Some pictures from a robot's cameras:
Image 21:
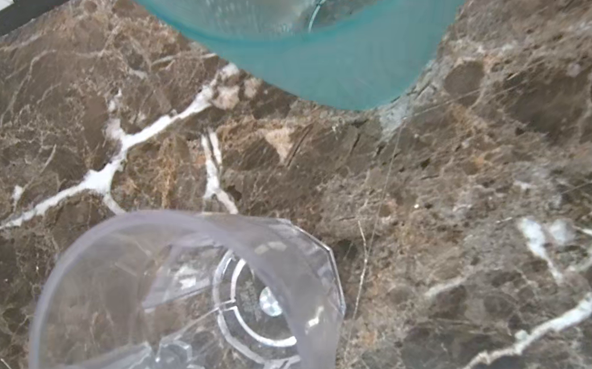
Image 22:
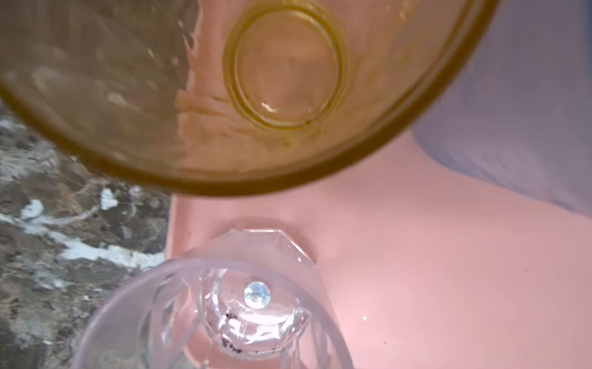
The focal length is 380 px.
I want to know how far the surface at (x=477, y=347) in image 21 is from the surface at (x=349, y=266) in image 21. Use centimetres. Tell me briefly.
It's about 6.2 centimetres.

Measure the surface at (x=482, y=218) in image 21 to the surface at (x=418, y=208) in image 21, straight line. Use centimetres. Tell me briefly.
Straight line: 2.6 centimetres.

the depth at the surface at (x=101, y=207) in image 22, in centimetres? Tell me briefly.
The depth is 20.3 centimetres.

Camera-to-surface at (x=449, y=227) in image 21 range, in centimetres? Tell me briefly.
It's about 16.0 centimetres away.

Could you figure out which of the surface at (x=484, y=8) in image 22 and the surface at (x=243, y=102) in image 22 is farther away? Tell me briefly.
the surface at (x=243, y=102) in image 22

